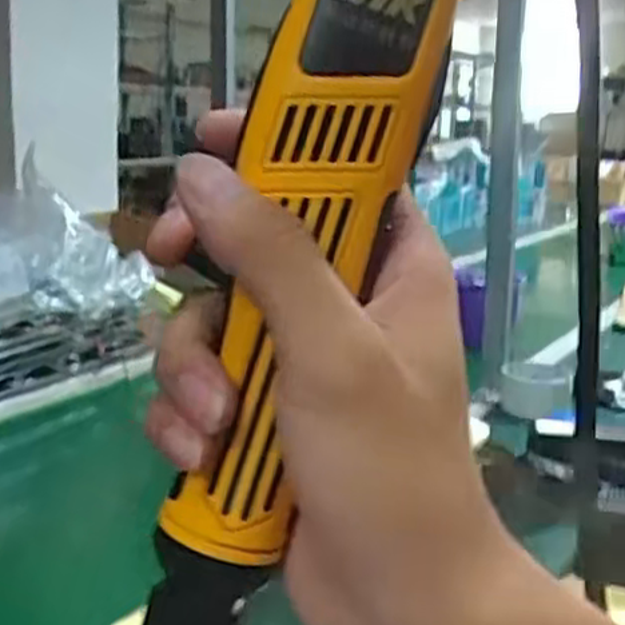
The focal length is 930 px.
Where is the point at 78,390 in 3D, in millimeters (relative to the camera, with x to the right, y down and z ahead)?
(-308, 103, 1215)

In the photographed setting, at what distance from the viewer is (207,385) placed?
22.7 centimetres

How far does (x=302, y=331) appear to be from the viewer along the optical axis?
0.20m

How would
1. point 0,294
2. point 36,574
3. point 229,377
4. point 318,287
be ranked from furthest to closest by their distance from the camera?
point 36,574, point 0,294, point 229,377, point 318,287

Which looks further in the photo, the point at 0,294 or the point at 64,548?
the point at 64,548

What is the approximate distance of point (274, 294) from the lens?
8.07 inches

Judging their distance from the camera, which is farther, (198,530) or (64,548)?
(64,548)

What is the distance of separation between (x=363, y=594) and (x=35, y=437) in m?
1.02

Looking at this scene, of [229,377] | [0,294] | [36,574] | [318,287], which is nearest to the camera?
[318,287]

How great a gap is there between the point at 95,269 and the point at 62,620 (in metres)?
0.48

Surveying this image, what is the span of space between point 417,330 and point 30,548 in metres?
1.10

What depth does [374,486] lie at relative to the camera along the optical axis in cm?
20.9

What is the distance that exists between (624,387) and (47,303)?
71.1 centimetres

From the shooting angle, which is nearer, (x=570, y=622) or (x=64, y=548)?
(x=570, y=622)

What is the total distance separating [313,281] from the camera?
20.8 centimetres

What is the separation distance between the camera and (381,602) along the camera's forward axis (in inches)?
8.72

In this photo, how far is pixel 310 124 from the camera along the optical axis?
23.3 centimetres

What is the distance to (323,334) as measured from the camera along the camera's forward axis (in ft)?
0.67

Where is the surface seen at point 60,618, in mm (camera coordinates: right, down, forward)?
(-338, 411, 1252)

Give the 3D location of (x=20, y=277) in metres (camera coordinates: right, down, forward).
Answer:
(-0.348, -0.042, 1.096)

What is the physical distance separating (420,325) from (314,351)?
40 mm

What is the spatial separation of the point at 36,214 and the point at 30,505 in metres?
0.46

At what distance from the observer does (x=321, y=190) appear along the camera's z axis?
0.23 m
